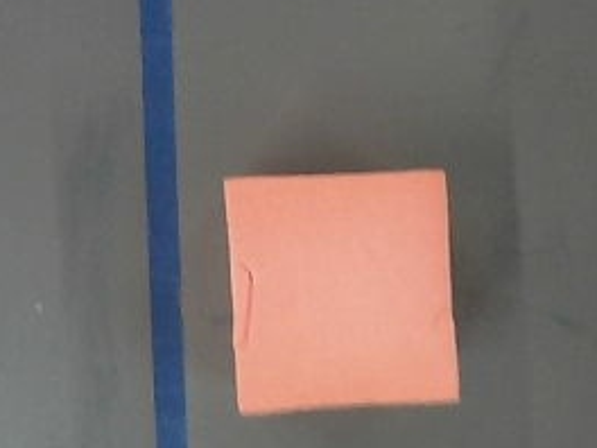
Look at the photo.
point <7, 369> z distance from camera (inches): 13
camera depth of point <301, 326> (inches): 11
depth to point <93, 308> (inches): 13
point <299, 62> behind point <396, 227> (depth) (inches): 2
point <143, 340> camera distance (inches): 13
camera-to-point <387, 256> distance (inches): 11
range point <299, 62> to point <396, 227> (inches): 3
